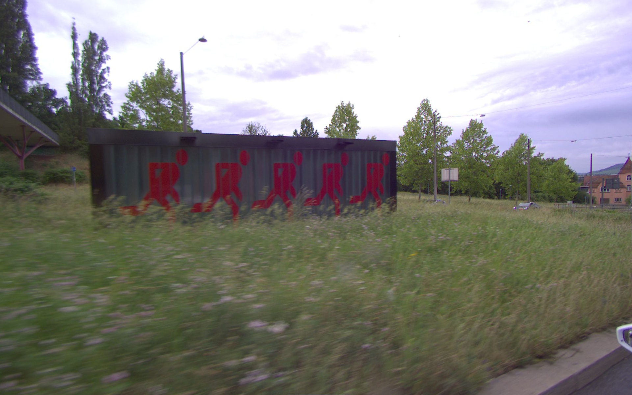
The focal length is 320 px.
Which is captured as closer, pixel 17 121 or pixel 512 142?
pixel 17 121

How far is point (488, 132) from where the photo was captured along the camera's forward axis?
51.9 metres

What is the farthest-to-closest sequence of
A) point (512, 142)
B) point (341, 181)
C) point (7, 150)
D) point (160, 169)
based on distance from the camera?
1. point (512, 142)
2. point (7, 150)
3. point (341, 181)
4. point (160, 169)

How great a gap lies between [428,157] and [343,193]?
35.5 metres

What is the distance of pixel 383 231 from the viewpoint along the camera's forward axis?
7.34 m

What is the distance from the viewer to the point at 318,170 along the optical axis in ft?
35.5

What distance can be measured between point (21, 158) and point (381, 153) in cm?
4252

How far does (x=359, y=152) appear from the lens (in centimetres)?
1147

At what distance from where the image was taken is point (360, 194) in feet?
37.6

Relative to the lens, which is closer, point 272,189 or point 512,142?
point 272,189

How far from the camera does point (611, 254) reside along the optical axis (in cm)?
630

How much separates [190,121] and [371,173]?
22.6 m

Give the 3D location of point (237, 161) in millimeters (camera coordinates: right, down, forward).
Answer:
(-2367, -1091, 9520)

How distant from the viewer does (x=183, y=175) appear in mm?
8949

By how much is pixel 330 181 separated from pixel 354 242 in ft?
17.8

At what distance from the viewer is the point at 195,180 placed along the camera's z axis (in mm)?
9104

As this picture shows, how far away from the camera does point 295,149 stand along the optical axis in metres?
10.3

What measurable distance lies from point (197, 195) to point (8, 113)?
30614 millimetres

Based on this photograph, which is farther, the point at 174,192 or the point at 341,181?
the point at 341,181

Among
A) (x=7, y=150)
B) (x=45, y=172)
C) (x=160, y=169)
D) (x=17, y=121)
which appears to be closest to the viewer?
(x=160, y=169)

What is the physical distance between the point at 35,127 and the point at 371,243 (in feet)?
141

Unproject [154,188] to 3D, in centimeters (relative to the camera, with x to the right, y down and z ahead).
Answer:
(-434, -30, 861)

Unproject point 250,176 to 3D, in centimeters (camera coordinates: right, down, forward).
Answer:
(-204, -68, 970)
